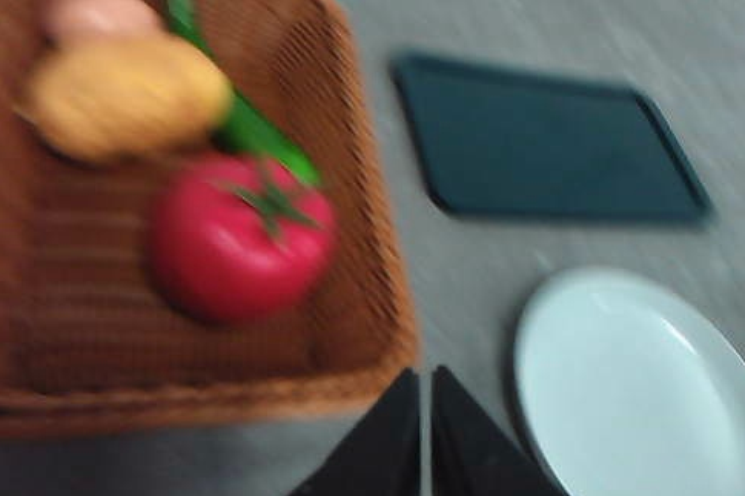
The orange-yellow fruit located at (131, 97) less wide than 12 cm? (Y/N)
Y
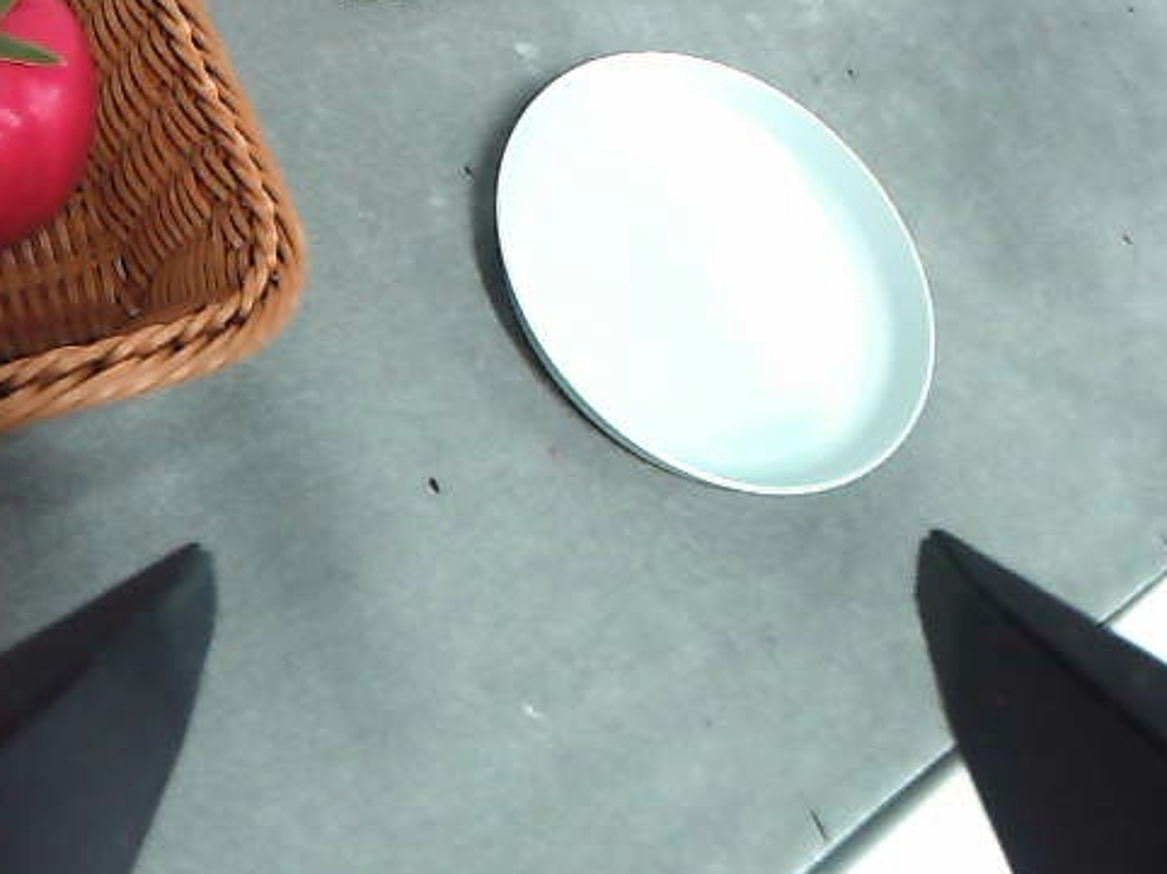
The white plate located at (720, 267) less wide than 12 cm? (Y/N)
N
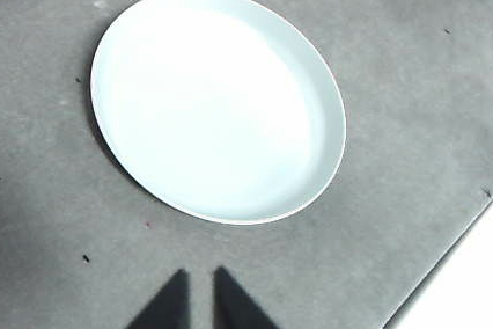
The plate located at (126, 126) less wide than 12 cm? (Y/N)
N
